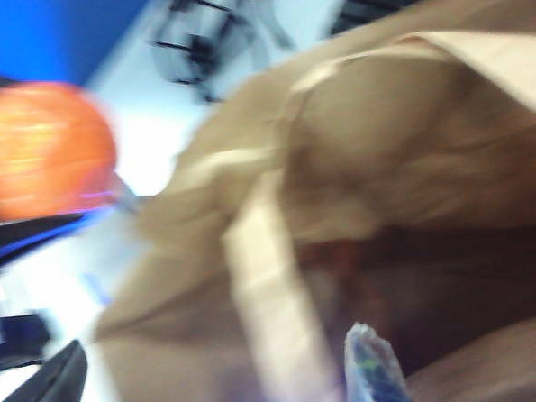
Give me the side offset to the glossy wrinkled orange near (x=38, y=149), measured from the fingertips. left: 0.088 m
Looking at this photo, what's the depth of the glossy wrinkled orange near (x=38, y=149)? approximately 0.182 m
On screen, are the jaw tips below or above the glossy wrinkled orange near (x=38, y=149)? below
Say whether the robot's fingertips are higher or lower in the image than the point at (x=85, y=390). higher
